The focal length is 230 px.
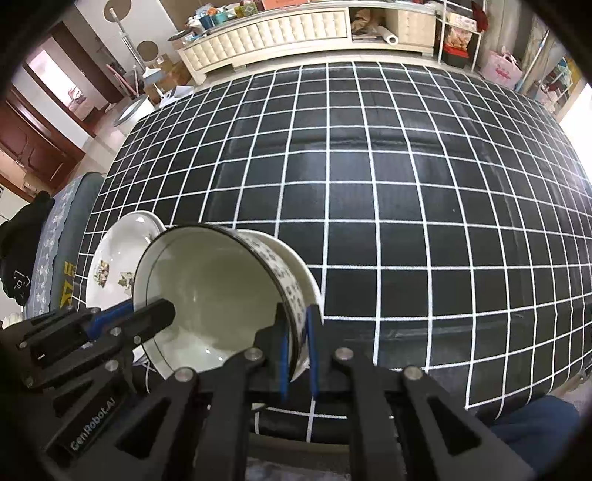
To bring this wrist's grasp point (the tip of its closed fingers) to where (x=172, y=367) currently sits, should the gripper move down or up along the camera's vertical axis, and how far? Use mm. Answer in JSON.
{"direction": "down", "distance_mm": 39}

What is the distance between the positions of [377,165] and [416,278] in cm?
13.3

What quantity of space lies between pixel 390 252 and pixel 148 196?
355 mm

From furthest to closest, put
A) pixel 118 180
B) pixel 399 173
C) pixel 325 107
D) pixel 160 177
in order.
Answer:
pixel 118 180 > pixel 160 177 > pixel 325 107 > pixel 399 173

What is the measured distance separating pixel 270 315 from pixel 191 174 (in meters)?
0.258

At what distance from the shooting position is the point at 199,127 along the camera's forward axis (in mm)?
332

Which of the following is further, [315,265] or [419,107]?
[419,107]

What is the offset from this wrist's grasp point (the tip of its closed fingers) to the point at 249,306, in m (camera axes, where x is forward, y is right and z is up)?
(0.012, -0.031, 0.001)

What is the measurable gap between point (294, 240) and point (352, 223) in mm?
60

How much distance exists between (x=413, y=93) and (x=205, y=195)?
14.15 inches

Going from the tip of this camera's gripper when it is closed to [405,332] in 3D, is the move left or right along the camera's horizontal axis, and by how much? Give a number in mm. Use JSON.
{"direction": "right", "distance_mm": 96}

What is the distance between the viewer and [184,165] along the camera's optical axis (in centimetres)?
30.3

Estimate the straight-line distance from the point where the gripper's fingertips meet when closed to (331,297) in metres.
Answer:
0.077

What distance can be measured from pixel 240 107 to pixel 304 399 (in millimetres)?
423

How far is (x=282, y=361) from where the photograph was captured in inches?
3.02

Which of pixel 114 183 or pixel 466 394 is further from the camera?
pixel 114 183

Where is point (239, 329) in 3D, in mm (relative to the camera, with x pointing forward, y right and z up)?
(143, -39, -52)

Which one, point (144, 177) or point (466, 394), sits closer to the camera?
point (466, 394)

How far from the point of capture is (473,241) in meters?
0.184

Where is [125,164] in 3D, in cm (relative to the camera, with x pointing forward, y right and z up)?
(36.7, -37.9, 19.4)

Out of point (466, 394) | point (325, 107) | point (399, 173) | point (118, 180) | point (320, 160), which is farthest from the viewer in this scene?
point (118, 180)

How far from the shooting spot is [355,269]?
8.02 inches

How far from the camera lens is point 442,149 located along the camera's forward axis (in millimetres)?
224

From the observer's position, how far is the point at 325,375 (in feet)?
0.233

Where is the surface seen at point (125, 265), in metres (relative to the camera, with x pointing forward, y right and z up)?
(0.237, -0.226, -0.019)

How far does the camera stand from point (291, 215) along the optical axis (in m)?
0.235

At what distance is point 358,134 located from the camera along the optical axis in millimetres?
254
